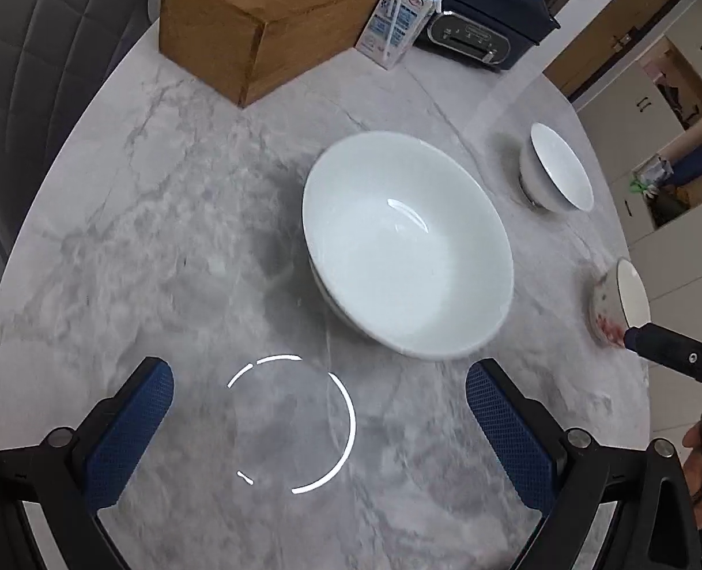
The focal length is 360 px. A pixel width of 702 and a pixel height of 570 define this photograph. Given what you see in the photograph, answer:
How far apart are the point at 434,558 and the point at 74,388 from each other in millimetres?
280

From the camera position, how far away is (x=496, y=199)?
1.343ft

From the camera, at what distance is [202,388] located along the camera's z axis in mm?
194

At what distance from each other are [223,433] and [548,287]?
1.322ft

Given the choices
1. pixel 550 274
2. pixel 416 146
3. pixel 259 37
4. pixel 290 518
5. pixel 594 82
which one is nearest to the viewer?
pixel 290 518

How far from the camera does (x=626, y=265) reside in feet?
1.349

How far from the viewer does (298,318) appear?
0.239 m

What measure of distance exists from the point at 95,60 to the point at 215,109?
0.922 feet

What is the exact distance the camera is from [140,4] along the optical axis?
0.328 metres

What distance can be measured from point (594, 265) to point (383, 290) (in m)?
0.434

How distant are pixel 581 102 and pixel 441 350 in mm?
3623

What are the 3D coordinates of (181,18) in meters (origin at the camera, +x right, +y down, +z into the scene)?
(-0.146, -0.236, 0.224)

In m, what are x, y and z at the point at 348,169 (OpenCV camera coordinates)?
(-0.001, -0.081, 0.243)

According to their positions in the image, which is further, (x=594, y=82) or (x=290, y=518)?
(x=594, y=82)

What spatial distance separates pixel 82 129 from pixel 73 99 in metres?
0.239

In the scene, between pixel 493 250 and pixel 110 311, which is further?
pixel 493 250

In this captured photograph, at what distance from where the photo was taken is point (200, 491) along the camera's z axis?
0.542 ft

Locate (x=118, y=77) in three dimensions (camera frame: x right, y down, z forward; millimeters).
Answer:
(-218, -195, 242)

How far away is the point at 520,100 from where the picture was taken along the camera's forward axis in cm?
53.6

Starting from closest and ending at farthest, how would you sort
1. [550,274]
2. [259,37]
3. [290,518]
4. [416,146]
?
[290,518] → [259,37] → [416,146] → [550,274]

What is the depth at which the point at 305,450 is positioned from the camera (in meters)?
0.202

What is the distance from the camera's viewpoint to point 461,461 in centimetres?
24.5

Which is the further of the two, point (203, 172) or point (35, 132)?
point (35, 132)
